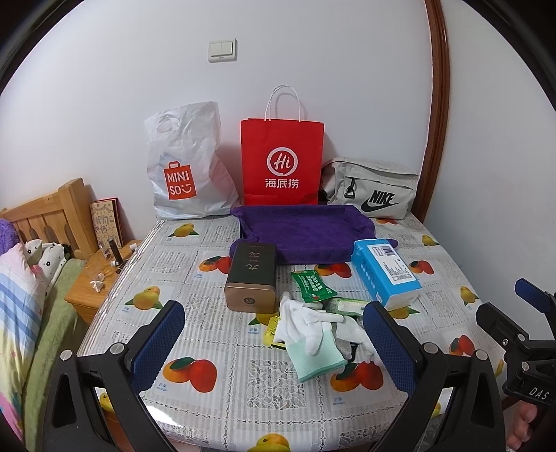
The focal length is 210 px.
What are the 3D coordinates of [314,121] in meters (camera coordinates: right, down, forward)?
(0.131, -0.396, 0.615)

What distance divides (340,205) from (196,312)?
49.6cm

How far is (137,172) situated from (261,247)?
0.621 metres

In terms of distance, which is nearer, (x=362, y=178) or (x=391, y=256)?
(x=391, y=256)

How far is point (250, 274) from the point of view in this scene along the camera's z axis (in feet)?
1.135

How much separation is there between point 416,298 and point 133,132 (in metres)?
0.966

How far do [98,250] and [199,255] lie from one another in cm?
67.4

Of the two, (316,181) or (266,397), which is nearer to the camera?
(266,397)

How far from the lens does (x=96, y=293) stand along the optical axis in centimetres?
53.4

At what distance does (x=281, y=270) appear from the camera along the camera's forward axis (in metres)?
0.447

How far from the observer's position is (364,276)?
0.411 metres

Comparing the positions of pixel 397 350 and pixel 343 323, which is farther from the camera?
pixel 343 323

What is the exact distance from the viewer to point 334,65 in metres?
0.500

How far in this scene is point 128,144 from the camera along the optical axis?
0.595m

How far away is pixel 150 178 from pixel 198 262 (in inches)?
12.29

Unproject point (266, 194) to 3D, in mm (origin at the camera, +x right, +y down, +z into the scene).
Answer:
(-25, -140, 630)

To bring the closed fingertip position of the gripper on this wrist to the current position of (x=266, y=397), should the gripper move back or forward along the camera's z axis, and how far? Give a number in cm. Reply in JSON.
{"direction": "forward", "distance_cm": 10.3}

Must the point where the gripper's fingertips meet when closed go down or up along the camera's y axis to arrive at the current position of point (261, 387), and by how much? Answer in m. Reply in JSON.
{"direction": "down", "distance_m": 0.167}

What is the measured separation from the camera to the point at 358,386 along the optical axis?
0.242 m

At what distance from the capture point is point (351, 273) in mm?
443

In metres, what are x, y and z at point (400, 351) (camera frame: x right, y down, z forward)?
(0.052, 0.045, 0.068)

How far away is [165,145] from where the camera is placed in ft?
1.470

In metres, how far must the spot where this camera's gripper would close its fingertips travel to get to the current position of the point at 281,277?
0.301

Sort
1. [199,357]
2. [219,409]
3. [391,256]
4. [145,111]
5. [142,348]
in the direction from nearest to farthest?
1. [142,348]
2. [219,409]
3. [199,357]
4. [391,256]
5. [145,111]

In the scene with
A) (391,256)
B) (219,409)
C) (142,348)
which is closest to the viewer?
(142,348)

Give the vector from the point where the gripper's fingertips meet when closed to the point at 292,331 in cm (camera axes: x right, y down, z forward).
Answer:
(2.6, 9.1, 15.1)

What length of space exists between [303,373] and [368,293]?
0.222m
